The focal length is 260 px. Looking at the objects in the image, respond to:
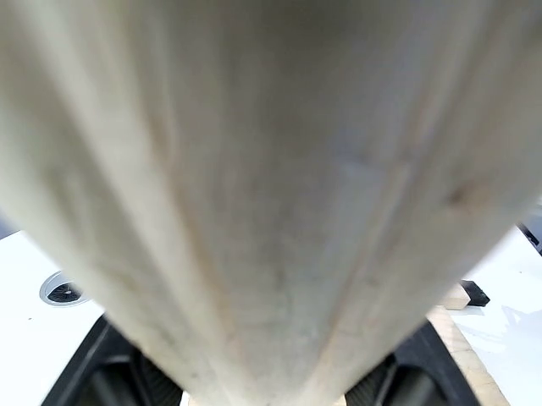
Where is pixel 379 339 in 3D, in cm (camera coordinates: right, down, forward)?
(2.3, 2.4, 5.3)

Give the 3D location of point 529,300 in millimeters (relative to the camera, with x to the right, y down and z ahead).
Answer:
(337, 103, 331)

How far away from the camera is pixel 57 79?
45 millimetres

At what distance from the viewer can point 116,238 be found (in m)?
0.047

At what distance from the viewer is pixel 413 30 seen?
3.4 centimetres

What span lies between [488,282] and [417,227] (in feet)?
1.374

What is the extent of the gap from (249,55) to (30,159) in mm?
54

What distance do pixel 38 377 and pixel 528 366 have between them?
1.447ft

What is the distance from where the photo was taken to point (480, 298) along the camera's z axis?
12.32 inches

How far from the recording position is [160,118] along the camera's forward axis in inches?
1.48

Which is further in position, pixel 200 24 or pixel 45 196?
pixel 45 196

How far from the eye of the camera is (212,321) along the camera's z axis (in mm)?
54

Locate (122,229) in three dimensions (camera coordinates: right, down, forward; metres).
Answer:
(-0.026, 0.001, 0.046)

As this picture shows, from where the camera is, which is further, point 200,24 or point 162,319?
point 162,319

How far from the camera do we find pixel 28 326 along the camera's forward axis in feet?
0.736

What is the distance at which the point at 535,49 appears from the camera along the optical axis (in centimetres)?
3.5

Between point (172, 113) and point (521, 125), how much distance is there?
52 millimetres

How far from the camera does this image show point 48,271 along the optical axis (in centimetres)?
27.7

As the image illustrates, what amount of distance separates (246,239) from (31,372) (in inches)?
10.23

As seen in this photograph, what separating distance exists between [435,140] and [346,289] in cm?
2.9
